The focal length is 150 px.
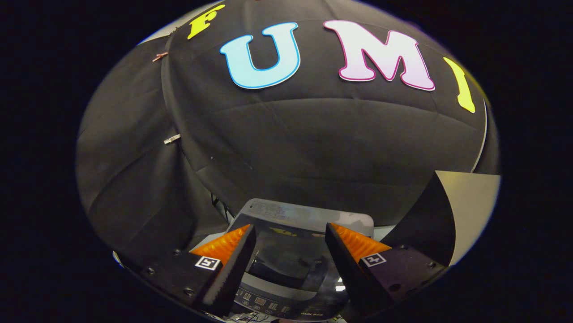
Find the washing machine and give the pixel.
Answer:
(293, 215)

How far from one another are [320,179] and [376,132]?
0.335 meters

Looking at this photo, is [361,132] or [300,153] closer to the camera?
[361,132]

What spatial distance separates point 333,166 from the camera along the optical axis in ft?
1.924

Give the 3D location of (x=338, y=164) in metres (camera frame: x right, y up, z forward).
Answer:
(0.193, 0.013, 0.572)

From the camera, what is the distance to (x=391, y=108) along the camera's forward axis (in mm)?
363

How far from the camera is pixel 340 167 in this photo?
0.574 metres

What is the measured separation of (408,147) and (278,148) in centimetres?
53.3

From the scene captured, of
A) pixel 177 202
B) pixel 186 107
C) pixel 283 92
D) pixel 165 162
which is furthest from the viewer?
pixel 177 202

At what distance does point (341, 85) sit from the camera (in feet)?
1.237

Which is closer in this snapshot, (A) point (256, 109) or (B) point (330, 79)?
(B) point (330, 79)

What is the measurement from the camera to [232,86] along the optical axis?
18.92 inches

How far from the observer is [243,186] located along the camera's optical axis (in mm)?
880

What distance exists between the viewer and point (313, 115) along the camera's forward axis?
1.576ft

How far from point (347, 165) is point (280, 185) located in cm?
36.3

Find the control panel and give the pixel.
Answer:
[268,307]

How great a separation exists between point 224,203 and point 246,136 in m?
0.717

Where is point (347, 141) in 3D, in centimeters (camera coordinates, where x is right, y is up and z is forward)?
(20.8, 10.9, 49.9)

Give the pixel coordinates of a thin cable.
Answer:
(225, 211)

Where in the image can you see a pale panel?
[472,202]

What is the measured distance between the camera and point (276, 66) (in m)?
0.390
